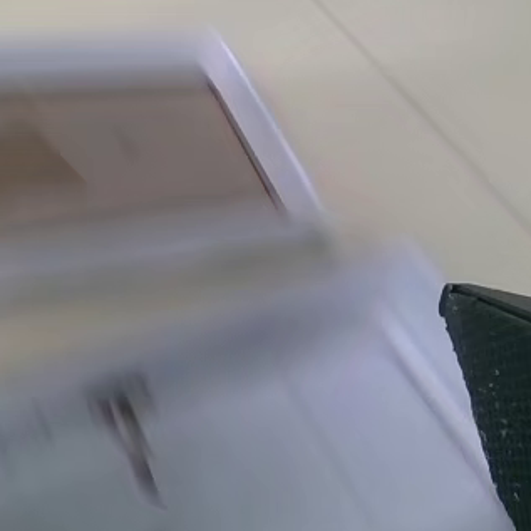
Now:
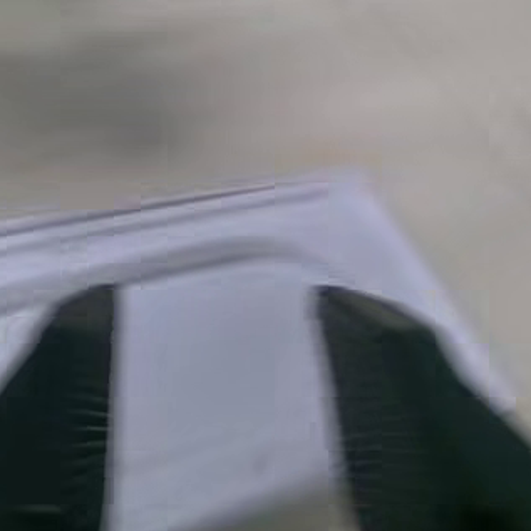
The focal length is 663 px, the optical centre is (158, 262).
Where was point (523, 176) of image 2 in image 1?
out of view
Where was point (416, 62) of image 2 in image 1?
out of view
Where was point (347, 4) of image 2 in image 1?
out of view
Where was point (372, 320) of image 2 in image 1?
on the gripper
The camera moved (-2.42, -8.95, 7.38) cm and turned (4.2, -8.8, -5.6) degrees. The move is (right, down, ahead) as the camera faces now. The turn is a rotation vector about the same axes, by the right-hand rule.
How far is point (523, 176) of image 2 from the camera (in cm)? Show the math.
Match in image 1: out of view, so can't triangulate
Depth by eye ≈ 27.7 cm
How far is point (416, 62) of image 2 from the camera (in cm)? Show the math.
Match in image 1: out of view, so can't triangulate
Depth by eye ≈ 32.5 cm
